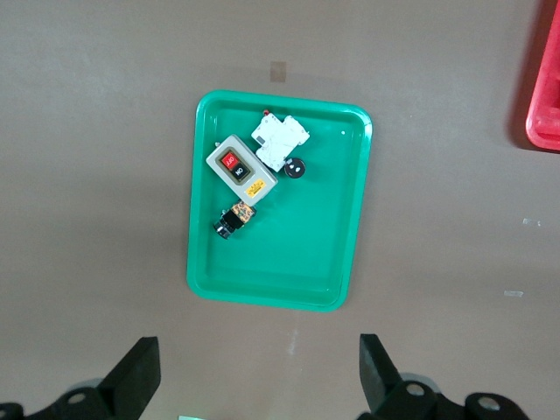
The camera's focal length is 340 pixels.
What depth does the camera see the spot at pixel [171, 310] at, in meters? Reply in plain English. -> From the lens, the spot at pixel [171, 310] is about 0.600 m away.
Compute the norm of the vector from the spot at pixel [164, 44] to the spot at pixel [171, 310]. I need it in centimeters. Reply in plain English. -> The distance of the spot at pixel [164, 44] from the spot at pixel [171, 310] is about 43.7 cm.
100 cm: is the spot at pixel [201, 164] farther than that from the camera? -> no
